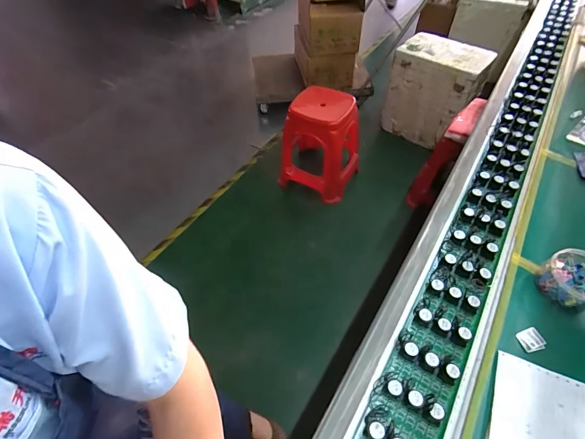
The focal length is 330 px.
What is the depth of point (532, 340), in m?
0.542
